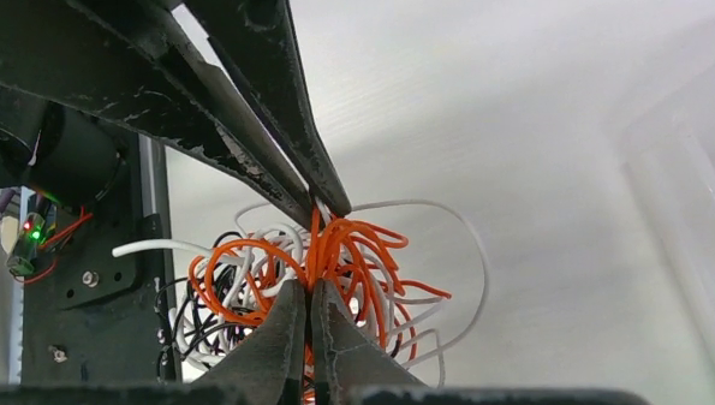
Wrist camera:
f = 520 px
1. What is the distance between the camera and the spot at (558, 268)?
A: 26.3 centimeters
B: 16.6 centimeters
A
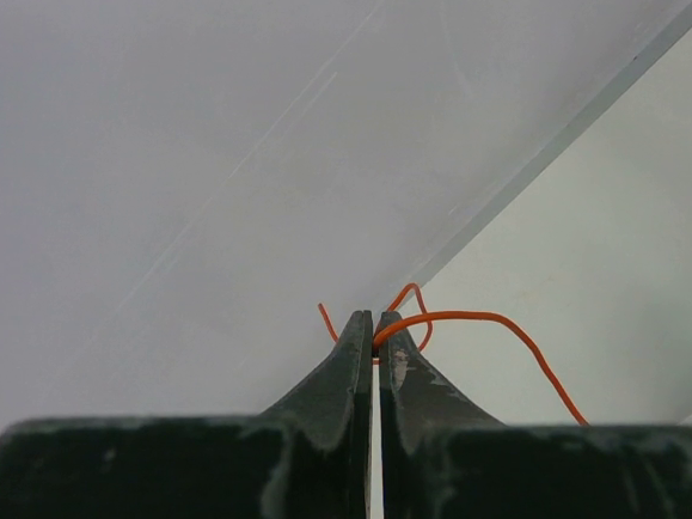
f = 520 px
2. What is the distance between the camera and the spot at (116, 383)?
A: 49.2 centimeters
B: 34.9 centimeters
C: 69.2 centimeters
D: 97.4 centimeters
A
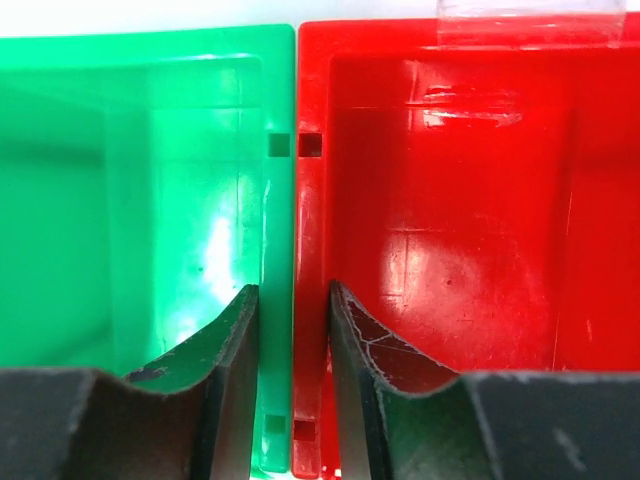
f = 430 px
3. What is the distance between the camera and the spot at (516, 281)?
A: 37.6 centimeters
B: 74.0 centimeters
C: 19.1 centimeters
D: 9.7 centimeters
C
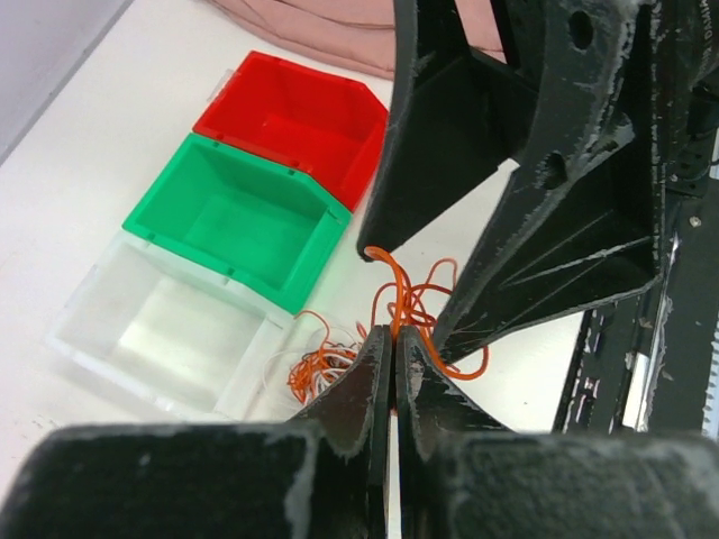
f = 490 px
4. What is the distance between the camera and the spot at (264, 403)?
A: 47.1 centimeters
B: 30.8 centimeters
A
